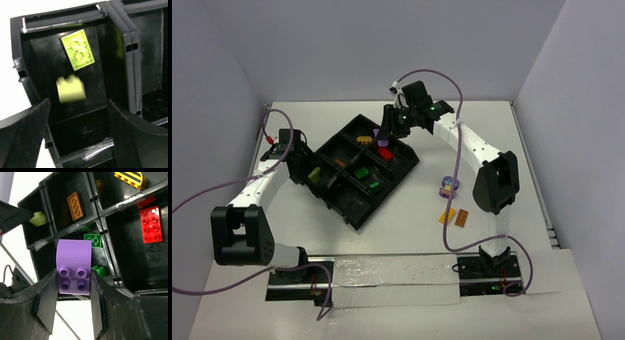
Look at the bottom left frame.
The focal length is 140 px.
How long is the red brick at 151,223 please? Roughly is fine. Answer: A ruler laid along the red brick at 151,223 would read about 7 cm.
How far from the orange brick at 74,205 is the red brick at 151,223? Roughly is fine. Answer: The red brick at 151,223 and the orange brick at 74,205 are 19 cm apart.
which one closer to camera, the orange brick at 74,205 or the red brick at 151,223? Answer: In the depth comparison of the orange brick at 74,205 and the red brick at 151,223, the closer one is the red brick.
